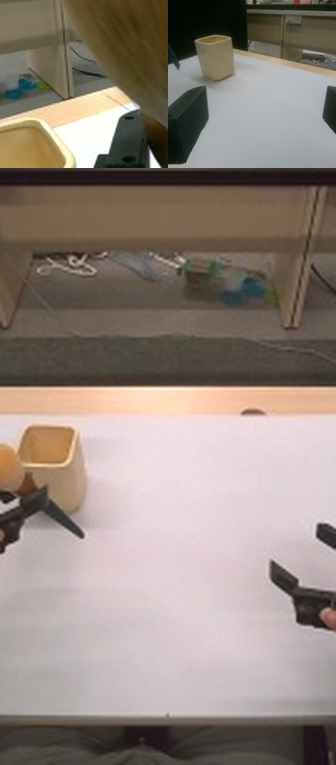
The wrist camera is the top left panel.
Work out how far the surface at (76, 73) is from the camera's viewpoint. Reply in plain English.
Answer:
Along the camera's viewing axis, the surface at (76, 73) is 2.073 m out.
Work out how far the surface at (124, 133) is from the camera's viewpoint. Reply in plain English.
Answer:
Along the camera's viewing axis, the surface at (124, 133) is 0.091 m out.
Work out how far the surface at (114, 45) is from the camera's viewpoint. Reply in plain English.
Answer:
Along the camera's viewing axis, the surface at (114, 45) is 0.063 m out.
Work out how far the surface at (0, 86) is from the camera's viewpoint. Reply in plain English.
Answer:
Along the camera's viewing axis, the surface at (0, 86) is 1.981 m out.
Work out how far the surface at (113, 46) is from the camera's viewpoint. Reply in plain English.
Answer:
Along the camera's viewing axis, the surface at (113, 46) is 0.063 m out.
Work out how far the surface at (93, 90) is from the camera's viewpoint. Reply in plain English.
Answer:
Along the camera's viewing axis, the surface at (93, 90) is 1.858 m out.
